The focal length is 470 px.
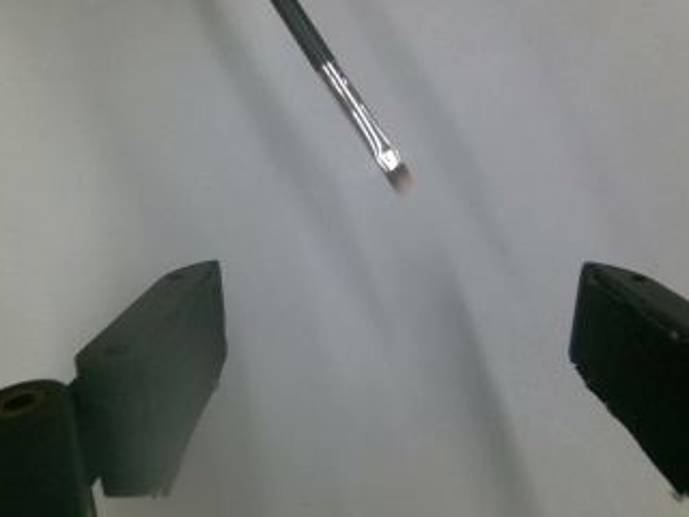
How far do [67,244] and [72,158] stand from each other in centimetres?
3.3

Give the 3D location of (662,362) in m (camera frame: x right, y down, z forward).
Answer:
(0.050, 0.016, 0.071)

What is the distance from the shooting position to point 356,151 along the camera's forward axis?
171mm

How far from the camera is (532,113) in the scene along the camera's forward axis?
0.169m

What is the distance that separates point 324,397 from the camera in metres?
0.157

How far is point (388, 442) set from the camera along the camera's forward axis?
15.3 cm

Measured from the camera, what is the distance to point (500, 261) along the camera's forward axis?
16.0cm

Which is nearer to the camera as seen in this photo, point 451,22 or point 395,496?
point 395,496

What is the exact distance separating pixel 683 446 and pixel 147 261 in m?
0.159

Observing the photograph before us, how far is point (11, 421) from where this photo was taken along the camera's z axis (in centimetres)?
6.0

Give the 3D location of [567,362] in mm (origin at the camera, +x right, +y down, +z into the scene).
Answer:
(74, 35, 153)

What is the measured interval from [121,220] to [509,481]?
16.1 centimetres

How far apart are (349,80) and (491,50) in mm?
55

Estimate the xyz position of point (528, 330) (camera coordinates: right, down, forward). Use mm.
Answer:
(62, 24, 156)

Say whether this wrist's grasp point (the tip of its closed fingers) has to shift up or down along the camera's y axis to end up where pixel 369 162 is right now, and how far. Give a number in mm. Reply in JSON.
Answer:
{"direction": "up", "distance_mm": 41}

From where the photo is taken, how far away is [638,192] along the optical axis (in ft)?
0.529

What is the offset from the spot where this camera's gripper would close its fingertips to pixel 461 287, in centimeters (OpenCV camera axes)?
(2.9, 0.4, 4.8)

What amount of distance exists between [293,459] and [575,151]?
0.145m

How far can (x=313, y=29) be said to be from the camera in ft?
0.582

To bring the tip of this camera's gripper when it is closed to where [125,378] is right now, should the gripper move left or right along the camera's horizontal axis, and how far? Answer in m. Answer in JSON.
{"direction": "left", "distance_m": 0.042}

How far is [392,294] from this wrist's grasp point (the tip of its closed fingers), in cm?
4.9

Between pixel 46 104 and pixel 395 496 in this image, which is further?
pixel 46 104

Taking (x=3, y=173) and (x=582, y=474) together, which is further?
(x=3, y=173)

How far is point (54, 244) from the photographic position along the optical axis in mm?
172

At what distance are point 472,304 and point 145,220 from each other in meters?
0.120
